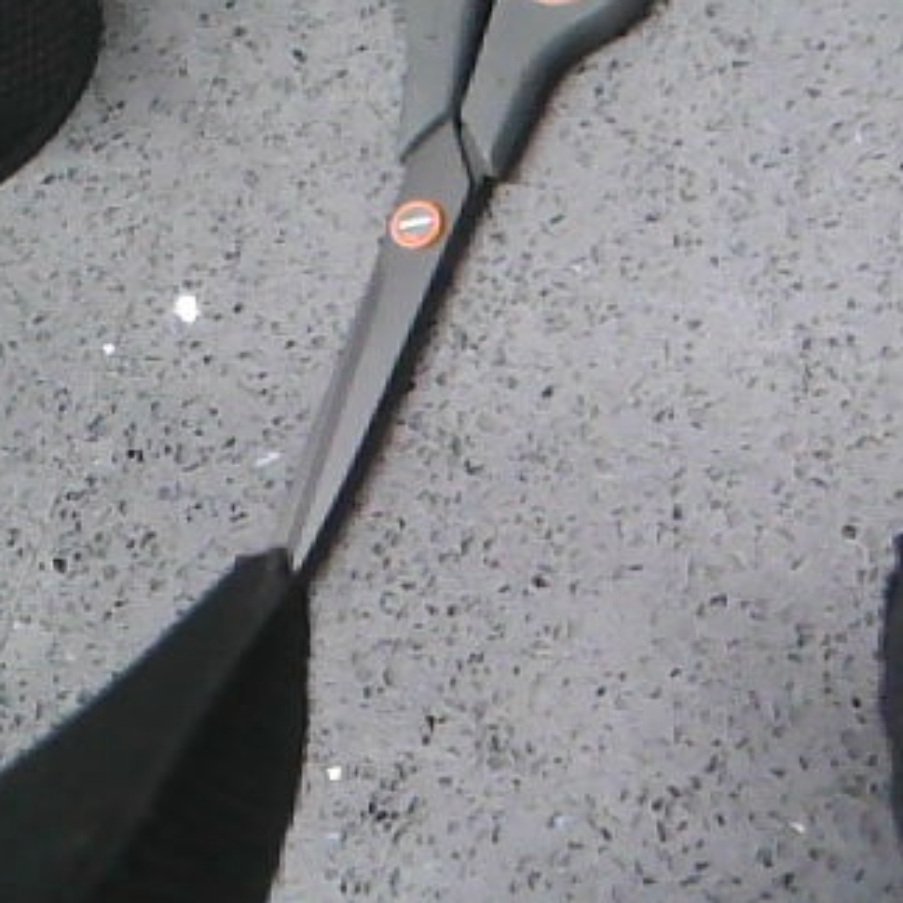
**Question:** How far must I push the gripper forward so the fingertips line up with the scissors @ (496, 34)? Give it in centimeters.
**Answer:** 18.6 centimeters.

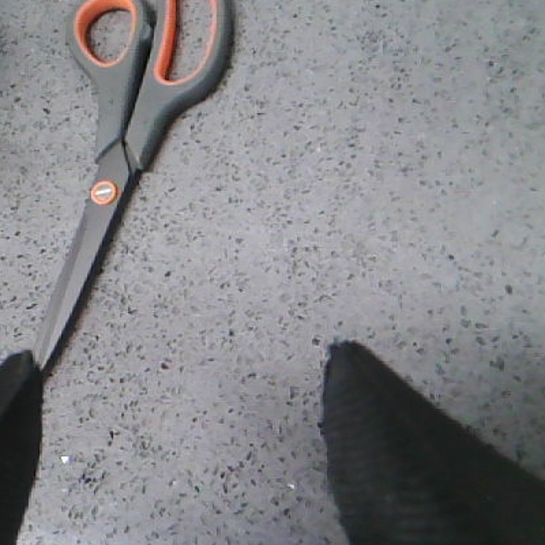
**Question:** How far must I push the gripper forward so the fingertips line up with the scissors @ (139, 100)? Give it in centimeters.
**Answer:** 18.7 centimeters.

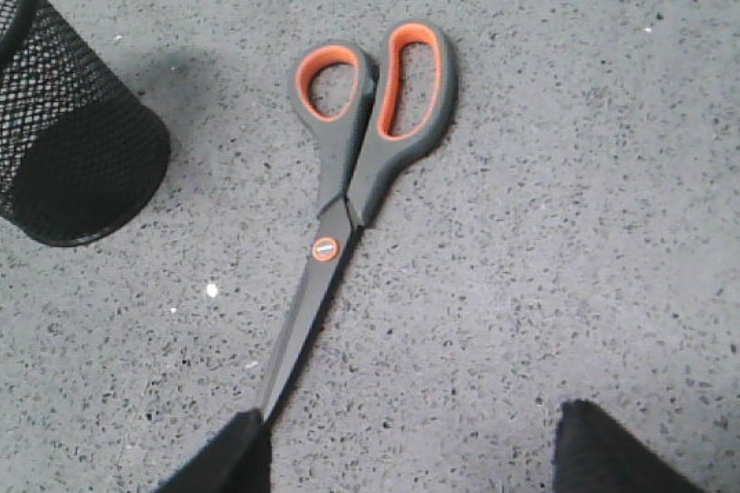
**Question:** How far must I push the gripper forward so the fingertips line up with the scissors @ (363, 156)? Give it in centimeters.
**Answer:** 18.6 centimeters.

